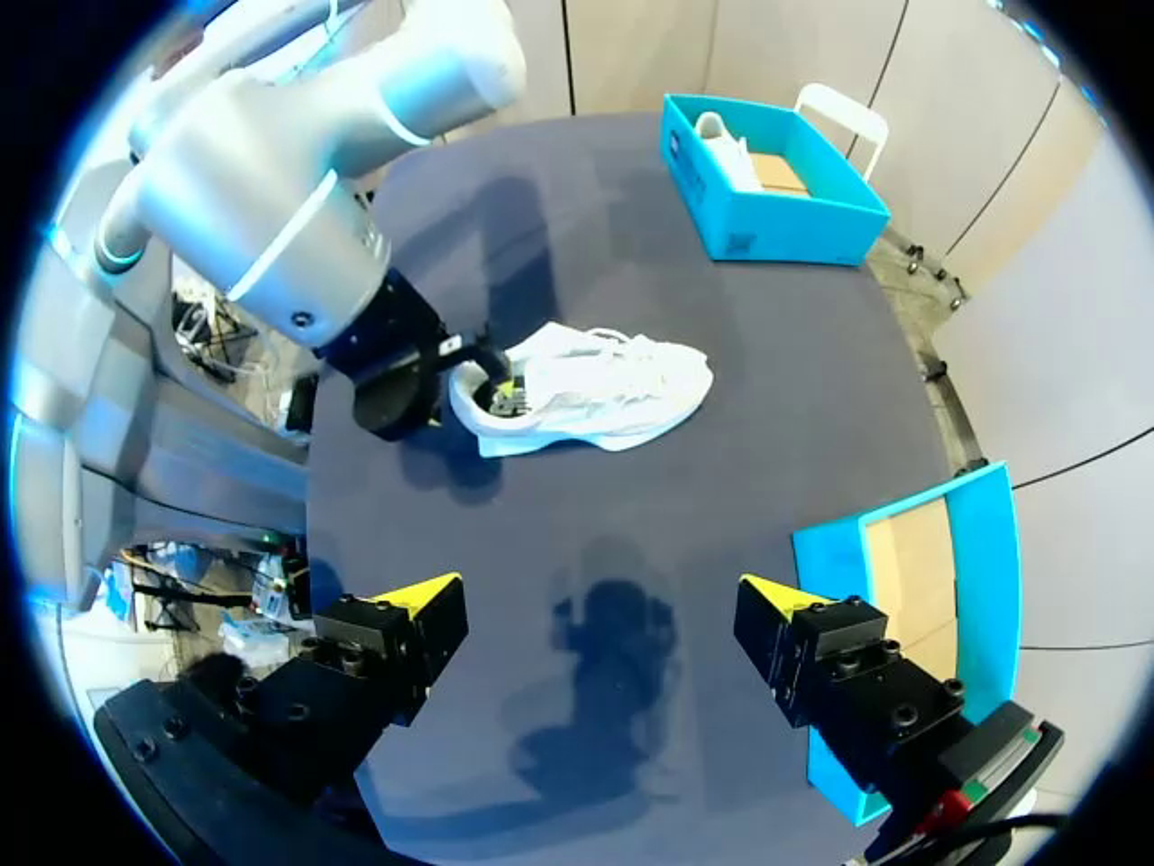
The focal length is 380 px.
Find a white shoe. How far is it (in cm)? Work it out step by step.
Pixel: (606, 388)
Opposite edges: (578, 331), (583, 439)
Size in pixels = sqrt((583 - 578)**2 + (439 - 331)**2) = 108 px
Actual size ~ 11.4 cm
Distance = focal length * actual size / size in pixels = 380 * 11.4 / 108 = 40.1 cm
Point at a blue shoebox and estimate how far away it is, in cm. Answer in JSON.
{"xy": [826, 226], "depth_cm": 43.4}
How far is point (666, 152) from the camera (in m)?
0.585
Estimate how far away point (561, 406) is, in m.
0.359
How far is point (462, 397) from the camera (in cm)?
35.5
